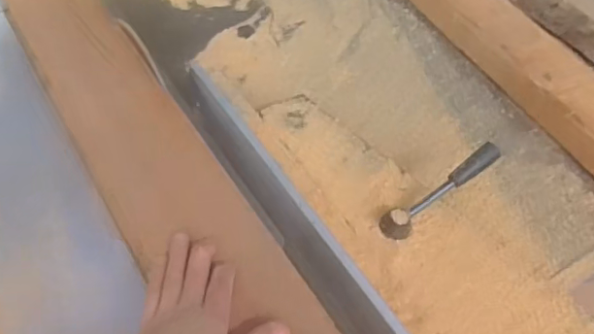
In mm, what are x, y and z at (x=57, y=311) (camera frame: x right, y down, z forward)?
(-254, 153, 596)

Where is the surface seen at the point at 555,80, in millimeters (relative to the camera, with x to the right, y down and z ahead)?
(377, -126, 817)

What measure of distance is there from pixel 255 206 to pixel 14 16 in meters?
0.492

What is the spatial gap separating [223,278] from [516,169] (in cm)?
44.6

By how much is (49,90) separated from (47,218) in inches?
8.26

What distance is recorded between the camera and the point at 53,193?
0.691m

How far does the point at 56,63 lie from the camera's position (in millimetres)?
783

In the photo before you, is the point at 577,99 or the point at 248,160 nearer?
the point at 248,160

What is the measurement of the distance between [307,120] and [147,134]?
201 millimetres

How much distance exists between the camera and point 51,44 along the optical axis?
2.637 feet

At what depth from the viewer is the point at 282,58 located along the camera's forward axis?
34.80 inches

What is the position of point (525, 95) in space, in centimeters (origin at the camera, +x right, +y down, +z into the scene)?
(34.3, -10.7, 84.1)

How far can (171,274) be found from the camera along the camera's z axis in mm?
549

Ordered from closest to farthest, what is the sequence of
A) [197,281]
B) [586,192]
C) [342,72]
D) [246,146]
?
[197,281] → [246,146] → [586,192] → [342,72]

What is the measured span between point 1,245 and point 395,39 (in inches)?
25.60

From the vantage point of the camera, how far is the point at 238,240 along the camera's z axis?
1.904 ft

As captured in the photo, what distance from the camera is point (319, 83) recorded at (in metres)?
0.856

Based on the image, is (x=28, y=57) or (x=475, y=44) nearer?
(x=28, y=57)

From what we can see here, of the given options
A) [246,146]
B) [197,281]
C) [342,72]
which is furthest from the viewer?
[342,72]

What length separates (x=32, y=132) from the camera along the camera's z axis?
2.454ft

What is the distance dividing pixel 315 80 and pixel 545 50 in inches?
13.84

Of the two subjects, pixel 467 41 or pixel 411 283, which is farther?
pixel 467 41

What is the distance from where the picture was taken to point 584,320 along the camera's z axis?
56.9 centimetres
